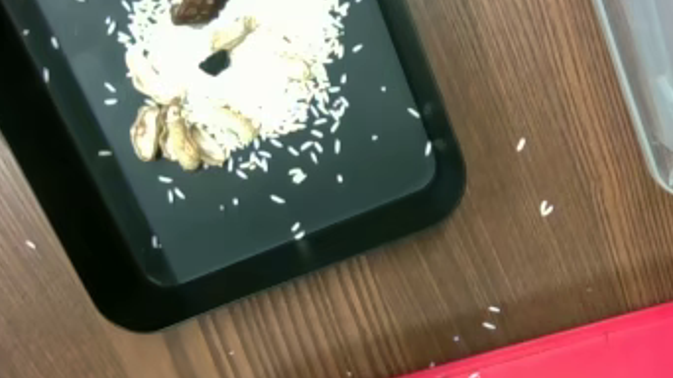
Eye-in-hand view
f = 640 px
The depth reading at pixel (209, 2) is 314 mm.
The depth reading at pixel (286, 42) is 319 mm.
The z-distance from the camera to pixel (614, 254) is 326 mm.
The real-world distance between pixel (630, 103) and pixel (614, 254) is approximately 79 mm.
